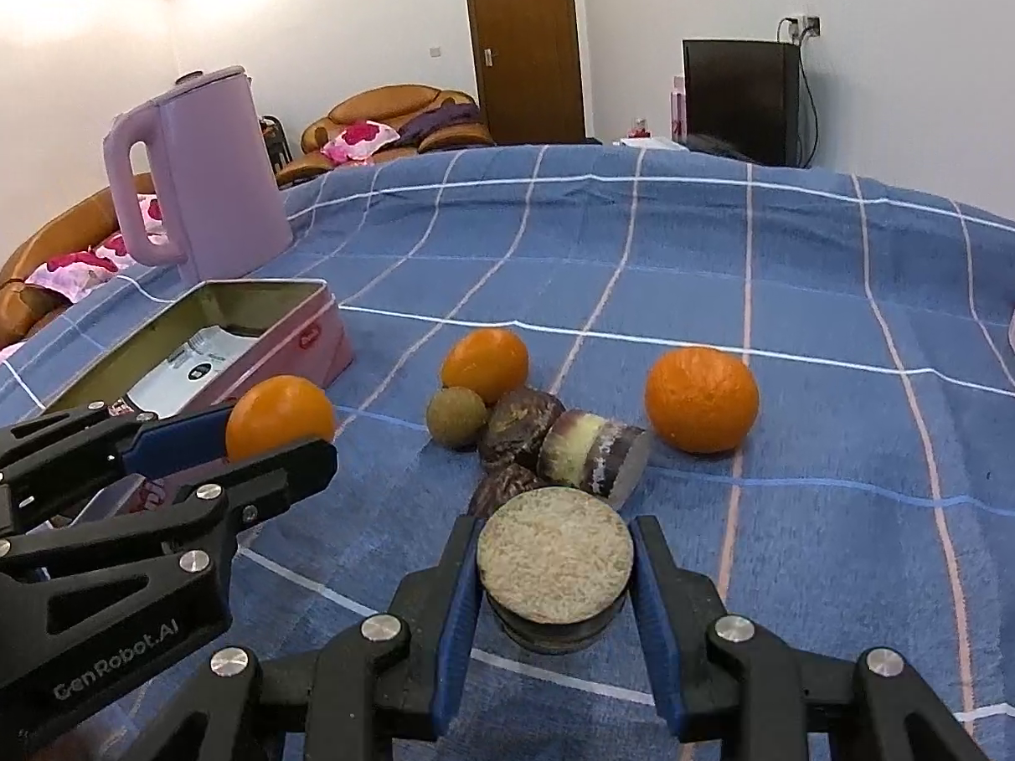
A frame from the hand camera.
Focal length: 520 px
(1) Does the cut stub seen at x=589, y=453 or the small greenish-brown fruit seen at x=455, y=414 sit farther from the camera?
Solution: The small greenish-brown fruit
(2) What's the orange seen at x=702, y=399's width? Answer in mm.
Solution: 45 millimetres
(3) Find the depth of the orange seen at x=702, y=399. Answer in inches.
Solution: 7.4 inches
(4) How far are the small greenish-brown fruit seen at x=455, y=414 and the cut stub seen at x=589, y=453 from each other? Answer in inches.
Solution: 2.7 inches
